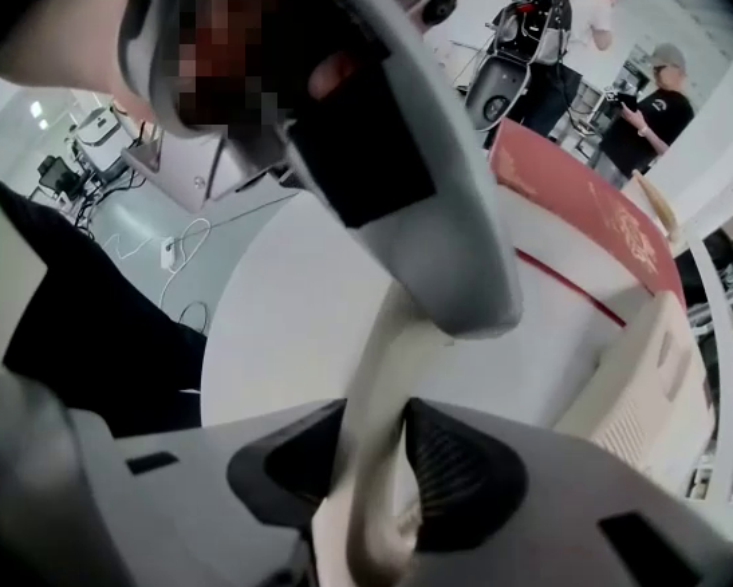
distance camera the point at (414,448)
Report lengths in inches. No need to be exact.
3
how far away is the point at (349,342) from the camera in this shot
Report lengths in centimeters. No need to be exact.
12
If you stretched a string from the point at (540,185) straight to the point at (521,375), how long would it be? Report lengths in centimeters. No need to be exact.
13
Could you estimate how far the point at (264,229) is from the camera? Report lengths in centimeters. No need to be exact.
16
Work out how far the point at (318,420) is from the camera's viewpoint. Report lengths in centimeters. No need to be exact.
6
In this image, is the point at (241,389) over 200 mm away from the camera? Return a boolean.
False
